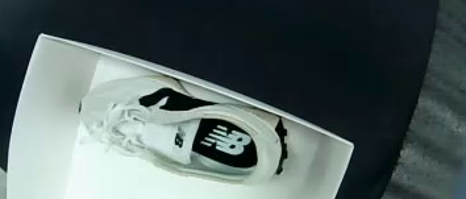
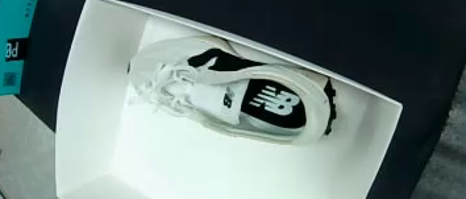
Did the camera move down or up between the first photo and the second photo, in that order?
down
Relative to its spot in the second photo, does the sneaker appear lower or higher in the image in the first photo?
lower
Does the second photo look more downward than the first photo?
yes
